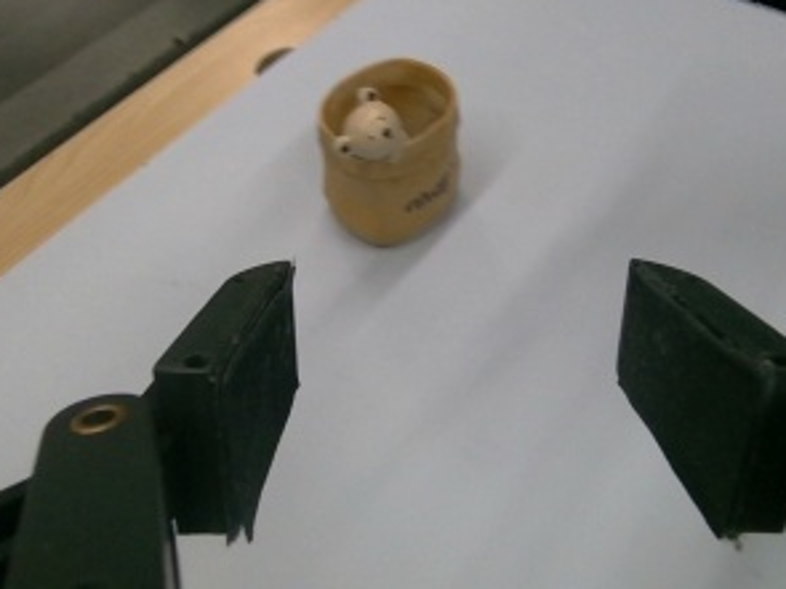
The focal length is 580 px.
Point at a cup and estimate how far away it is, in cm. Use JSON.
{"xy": [390, 153], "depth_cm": 28.8}
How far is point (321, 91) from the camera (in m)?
0.434
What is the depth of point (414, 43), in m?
0.456
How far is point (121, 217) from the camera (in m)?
0.386
